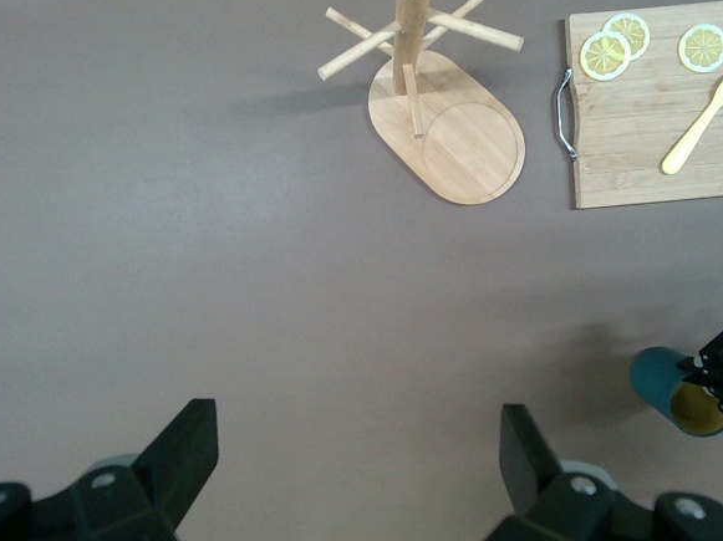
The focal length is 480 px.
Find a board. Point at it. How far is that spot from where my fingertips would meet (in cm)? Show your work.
Where the fingertips would meet: pixel (359, 430), depth ≈ 16.4 cm
Board: pixel (630, 117), depth ≈ 59.7 cm
Ahead = object depth - fingertip depth = 59.7 - 16.4 = 43.3 cm
Right of the fingertips ≈ 31.0 cm
Down from the fingertips ≈ -22.5 cm
Total distance = √(ahead² + right² + down²) = √(43.3² + 31.0² + (-22.5)²) = 57.8 cm
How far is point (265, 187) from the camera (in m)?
0.62
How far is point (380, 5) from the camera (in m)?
0.60
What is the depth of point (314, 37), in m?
0.60
